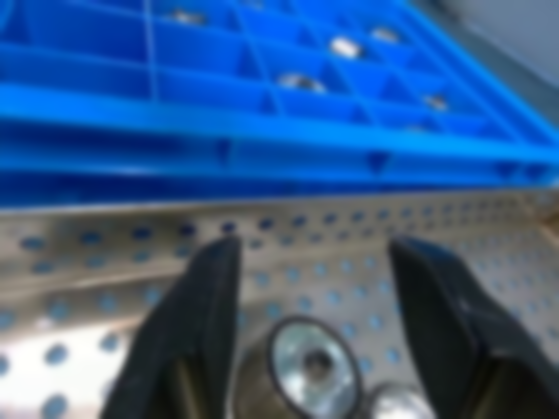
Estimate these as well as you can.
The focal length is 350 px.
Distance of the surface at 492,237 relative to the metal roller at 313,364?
182 millimetres
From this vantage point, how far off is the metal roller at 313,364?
105 millimetres
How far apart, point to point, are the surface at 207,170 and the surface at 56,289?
67 millimetres
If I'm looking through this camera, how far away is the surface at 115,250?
115 millimetres
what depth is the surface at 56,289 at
118 millimetres
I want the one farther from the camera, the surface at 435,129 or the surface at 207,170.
the surface at 435,129
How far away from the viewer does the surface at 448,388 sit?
67 millimetres
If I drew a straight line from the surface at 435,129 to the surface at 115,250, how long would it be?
200 millimetres
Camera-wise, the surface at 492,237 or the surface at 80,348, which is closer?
the surface at 80,348
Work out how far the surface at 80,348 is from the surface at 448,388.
108 millimetres
